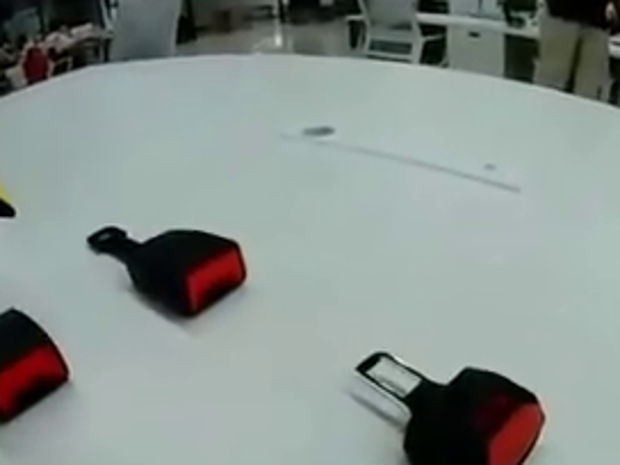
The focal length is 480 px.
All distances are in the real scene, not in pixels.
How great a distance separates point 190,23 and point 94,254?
6.541 meters

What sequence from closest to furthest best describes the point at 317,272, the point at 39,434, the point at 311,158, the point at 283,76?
the point at 39,434 → the point at 317,272 → the point at 311,158 → the point at 283,76

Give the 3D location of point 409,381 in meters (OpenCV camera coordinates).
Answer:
(0.048, 0.069, 0.219)

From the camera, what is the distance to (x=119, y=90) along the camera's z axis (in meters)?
1.135

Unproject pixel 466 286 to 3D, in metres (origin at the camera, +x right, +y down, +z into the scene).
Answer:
(0.102, 0.031, 0.303)

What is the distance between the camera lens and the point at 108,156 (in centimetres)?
61.8

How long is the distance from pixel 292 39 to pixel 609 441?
19.104ft

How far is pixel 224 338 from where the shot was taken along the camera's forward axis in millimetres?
266

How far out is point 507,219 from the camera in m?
0.388

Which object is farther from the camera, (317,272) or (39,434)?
(317,272)

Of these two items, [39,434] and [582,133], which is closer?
[39,434]

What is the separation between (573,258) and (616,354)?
0.353ft

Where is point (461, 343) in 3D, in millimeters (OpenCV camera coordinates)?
(85, 58, 255)

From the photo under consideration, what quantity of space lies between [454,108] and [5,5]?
6896 mm

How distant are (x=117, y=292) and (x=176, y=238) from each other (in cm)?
5.7

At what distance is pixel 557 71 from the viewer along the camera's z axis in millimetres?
2537

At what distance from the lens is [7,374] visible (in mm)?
202

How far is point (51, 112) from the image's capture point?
40.29 inches

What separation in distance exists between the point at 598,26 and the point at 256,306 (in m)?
2.953

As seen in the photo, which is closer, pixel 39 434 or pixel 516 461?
pixel 516 461

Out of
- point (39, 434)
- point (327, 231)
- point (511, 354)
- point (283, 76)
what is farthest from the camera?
point (283, 76)

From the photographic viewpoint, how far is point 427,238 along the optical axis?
1.185ft

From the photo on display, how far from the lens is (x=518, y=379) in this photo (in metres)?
0.228
